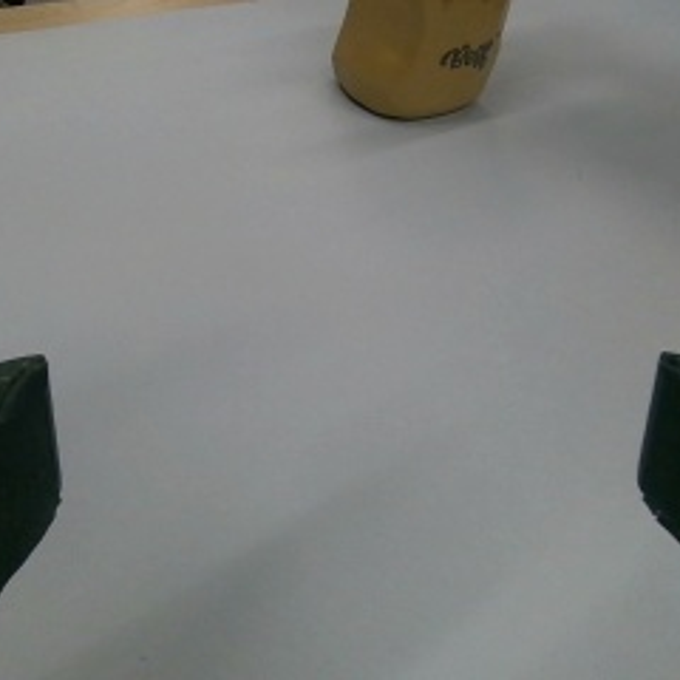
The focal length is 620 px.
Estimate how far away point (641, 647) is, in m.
0.143
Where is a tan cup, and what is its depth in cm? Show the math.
Location: (417, 46)
Endpoints: (332, 59), (494, 59)
Apparent span = 494 - 332 = 162 px
True span ≈ 8.1 cm
Distance from the camera = focal length · true span / apparent span = 620 · 8.1 / 162 = 31.0 cm
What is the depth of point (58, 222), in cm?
23.0
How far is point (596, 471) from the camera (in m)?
0.176
